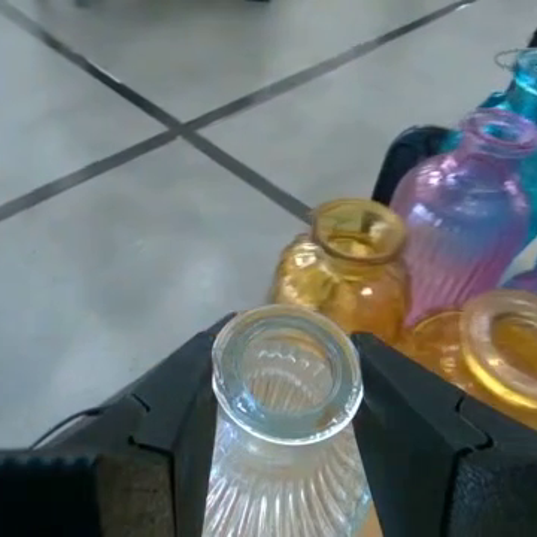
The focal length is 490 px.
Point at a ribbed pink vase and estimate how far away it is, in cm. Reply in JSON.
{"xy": [458, 202], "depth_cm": 20.9}
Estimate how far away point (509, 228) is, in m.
0.210
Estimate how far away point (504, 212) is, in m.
0.208
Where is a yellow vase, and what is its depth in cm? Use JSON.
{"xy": [507, 348], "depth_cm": 15.7}
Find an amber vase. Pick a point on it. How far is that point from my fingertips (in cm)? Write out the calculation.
Where the fingertips would meet: at (289, 357), depth ≈ 11.0 cm
Amber vase: at (342, 278), depth ≈ 17.5 cm
Forward = object depth - fingertip depth = 17.5 - 11.0 = 6.5 cm
Right of the fingertips ≈ 2.5 cm
Down from the fingertips ≈ -1.7 cm
Distance = sqrt(forward^2 + right^2 + down^2) = sqrt(6.5^2 + 2.5^2 + (-1.7)^2) = 7.2 cm
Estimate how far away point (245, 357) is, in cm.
10.1
